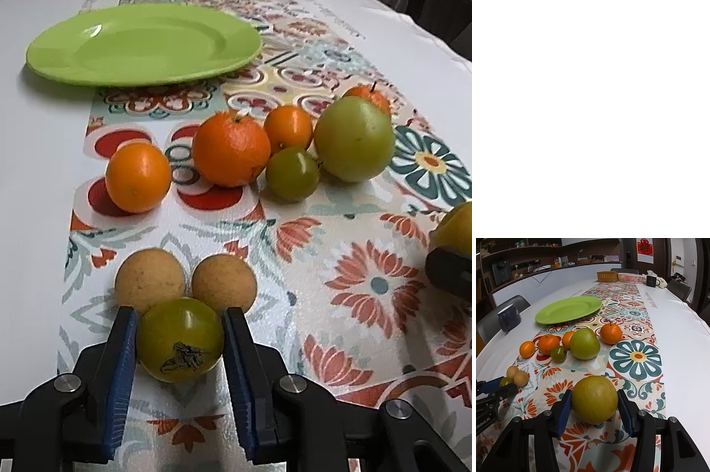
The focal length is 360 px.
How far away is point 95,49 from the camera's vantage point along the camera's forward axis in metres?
0.285

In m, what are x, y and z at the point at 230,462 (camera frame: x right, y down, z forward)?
(0.001, 0.081, 0.109)

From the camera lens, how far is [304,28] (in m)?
0.400

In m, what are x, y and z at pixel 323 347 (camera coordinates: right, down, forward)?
(0.038, 0.046, 0.142)

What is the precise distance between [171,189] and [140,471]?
0.453 feet

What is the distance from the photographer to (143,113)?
0.754ft

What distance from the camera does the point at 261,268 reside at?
0.163m

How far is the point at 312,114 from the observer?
10.05 inches

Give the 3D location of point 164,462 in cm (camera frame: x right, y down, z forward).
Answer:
(-2.2, 8.0, 10.6)

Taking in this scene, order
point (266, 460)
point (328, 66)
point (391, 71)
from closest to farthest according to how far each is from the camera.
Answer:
point (266, 460) < point (328, 66) < point (391, 71)

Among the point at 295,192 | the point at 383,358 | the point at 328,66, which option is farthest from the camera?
the point at 328,66

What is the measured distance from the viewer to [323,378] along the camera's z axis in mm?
133

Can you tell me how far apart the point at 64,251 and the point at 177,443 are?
0.330 feet

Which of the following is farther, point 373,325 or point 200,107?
point 200,107

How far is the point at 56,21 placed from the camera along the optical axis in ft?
1.182

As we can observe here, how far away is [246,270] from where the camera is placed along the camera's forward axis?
0.138 meters

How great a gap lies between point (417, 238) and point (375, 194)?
3.8 centimetres

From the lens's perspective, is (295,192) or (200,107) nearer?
(295,192)

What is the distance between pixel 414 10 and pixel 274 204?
2118mm

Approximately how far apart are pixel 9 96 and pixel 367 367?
31.2 centimetres

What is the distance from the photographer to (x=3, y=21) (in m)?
0.371

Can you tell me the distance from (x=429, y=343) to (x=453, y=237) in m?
0.051

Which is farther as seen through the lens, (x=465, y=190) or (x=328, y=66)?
(x=328, y=66)
